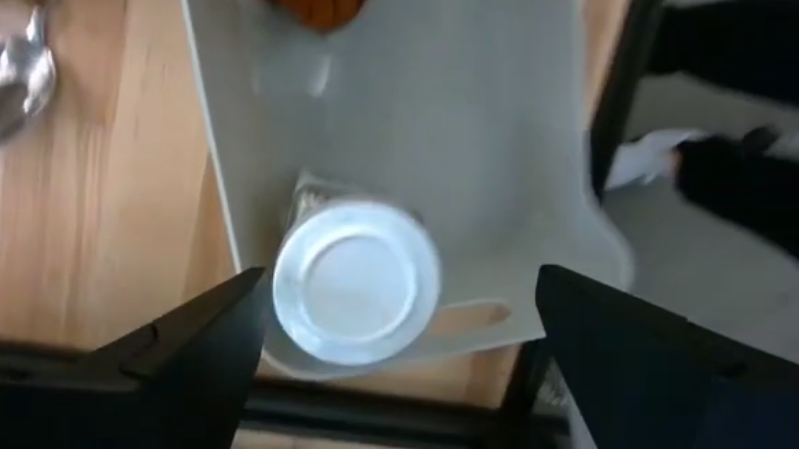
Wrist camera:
Query: What's the hand-relative offset to the white-lidded jar at x=356, y=282 in m? Roughly is fine. Answer in a sentence.
Result: Your fingertips get to the white-lidded jar at x=356, y=282 if you move the hand 0.01 metres to the left, 0.00 metres up and 0.01 metres back.
